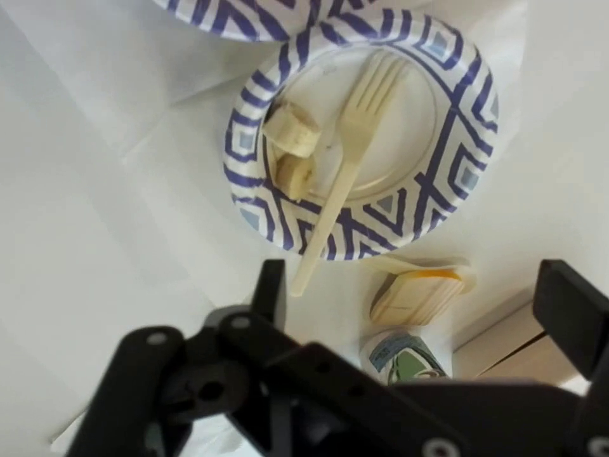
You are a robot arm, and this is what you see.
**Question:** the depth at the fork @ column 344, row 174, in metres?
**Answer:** about 0.267 m

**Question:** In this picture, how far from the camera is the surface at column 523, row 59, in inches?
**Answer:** about 11.0 in

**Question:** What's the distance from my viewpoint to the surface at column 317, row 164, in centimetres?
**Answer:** about 28.6 cm

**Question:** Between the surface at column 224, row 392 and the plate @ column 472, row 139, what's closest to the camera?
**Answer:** the surface at column 224, row 392

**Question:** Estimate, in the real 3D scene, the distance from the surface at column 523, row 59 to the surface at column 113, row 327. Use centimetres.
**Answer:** about 32.1 cm

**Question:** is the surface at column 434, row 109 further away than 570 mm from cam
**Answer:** no

